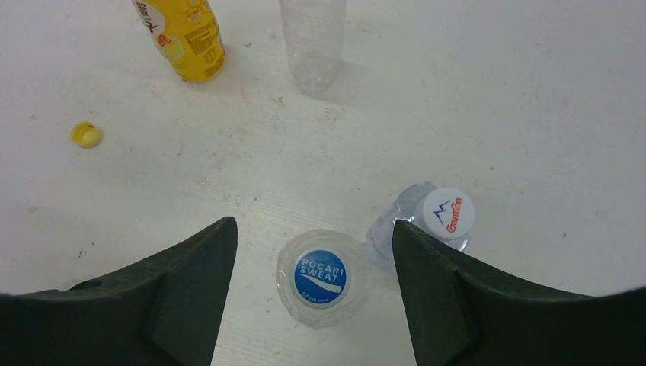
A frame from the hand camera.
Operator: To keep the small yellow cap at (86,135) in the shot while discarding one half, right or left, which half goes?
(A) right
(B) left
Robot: A
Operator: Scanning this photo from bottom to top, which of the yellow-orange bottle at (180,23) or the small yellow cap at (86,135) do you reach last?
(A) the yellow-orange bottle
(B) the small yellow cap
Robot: A
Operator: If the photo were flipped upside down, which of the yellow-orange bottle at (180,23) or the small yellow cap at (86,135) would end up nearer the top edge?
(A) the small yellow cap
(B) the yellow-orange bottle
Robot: A
